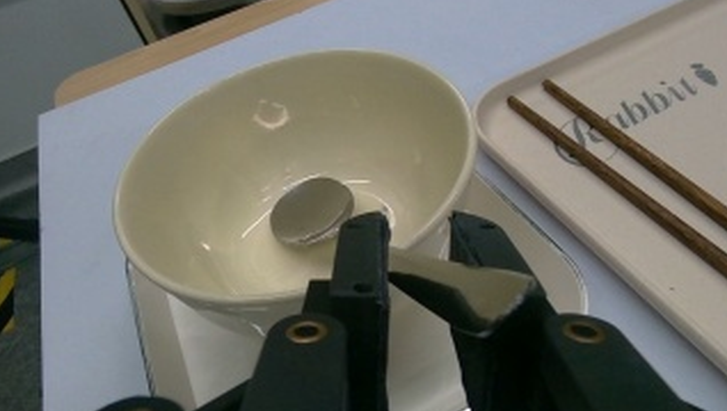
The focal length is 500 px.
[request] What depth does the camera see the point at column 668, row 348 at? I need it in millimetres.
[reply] 165 mm.
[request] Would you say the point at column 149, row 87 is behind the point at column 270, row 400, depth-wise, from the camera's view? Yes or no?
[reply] Yes.
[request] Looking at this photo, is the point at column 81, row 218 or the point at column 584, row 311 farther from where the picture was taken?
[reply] The point at column 81, row 218.
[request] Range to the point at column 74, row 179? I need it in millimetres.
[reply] 293 mm.
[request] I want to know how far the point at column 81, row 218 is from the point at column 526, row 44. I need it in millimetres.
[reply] 276 mm.
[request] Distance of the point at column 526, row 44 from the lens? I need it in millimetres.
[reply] 305 mm.
